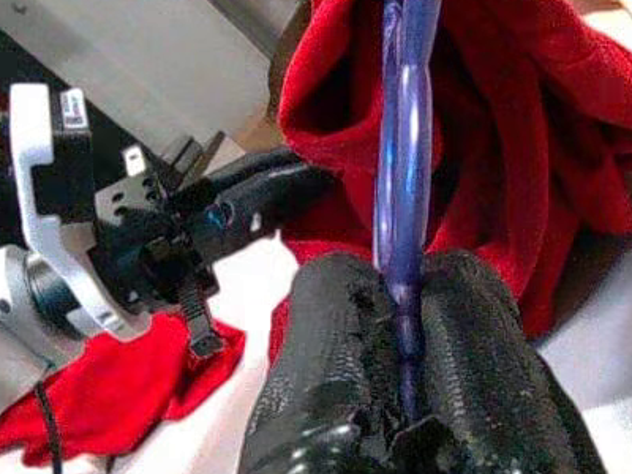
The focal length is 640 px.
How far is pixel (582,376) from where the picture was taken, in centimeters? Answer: 20.7 cm
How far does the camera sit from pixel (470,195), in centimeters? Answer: 21.5 cm
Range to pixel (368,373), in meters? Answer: 0.066 m
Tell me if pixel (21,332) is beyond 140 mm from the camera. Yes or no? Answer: yes
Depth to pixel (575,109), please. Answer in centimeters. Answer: 19.8 cm
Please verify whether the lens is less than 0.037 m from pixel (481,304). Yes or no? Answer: no
